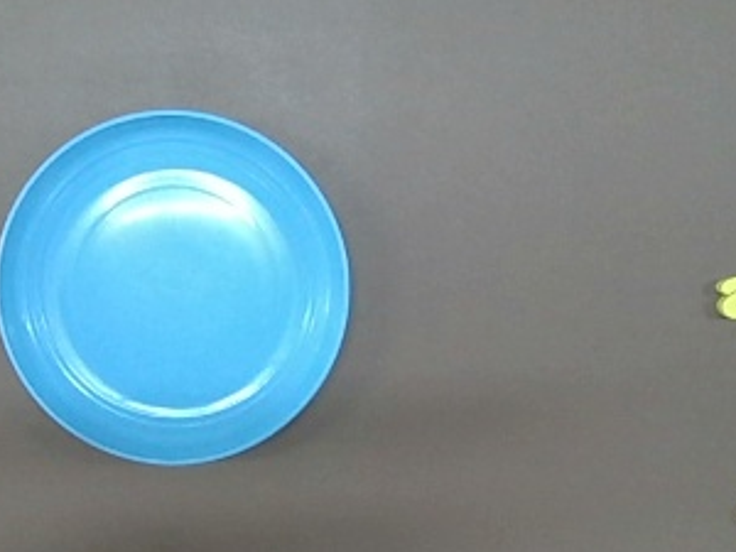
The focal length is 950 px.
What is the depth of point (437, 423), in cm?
56.6
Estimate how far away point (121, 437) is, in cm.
54.4
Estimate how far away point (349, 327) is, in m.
0.556
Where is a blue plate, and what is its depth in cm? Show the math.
Pixel: (172, 263)
Edges: (172, 111), (172, 462)
Span in pixels = 462 - 111 = 351 px
Physical span ≈ 19.6 cm
Depth = focal length · physical span / span in pixels = 950 · 19.6 / 351 = 53.0 cm
